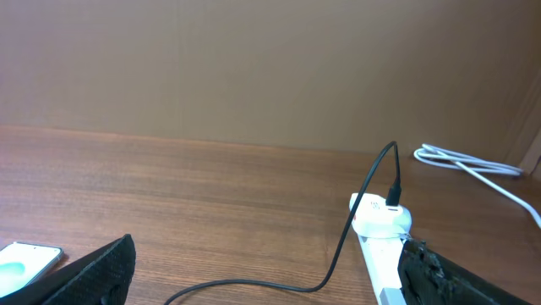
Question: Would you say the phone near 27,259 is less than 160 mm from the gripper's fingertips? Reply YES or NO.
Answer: NO

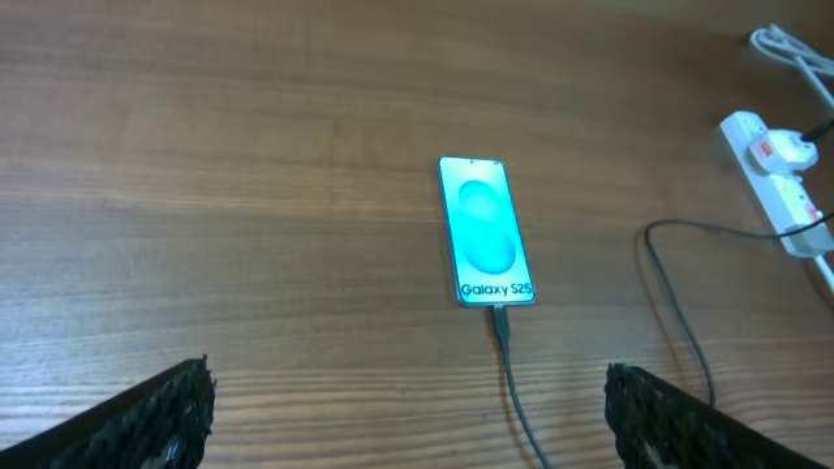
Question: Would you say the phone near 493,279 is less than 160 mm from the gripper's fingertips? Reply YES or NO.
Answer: NO

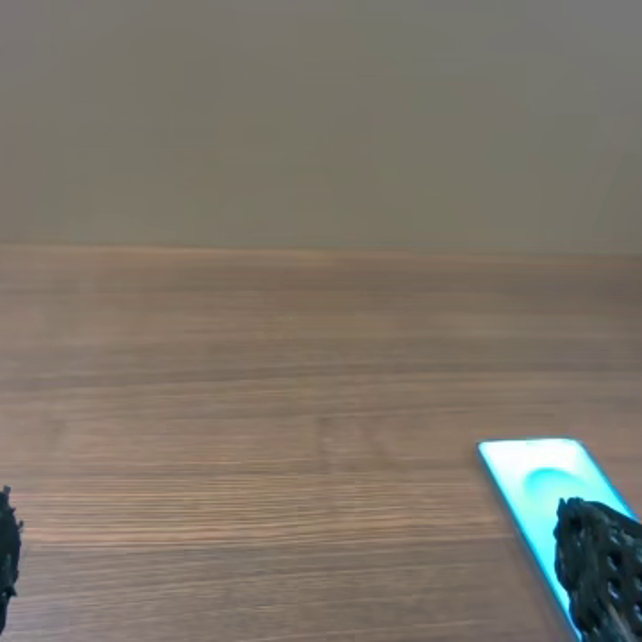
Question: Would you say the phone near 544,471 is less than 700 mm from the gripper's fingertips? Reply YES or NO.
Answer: YES

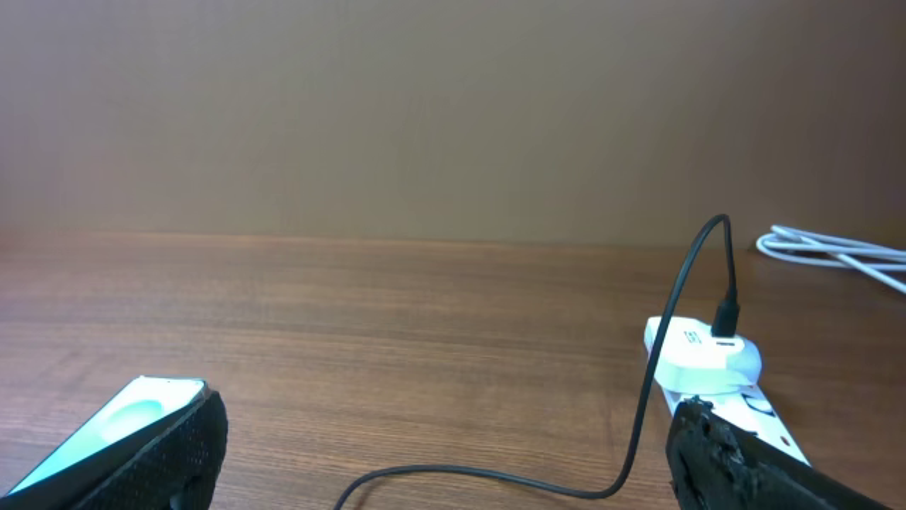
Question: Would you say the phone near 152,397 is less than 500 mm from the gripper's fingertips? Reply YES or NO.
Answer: YES

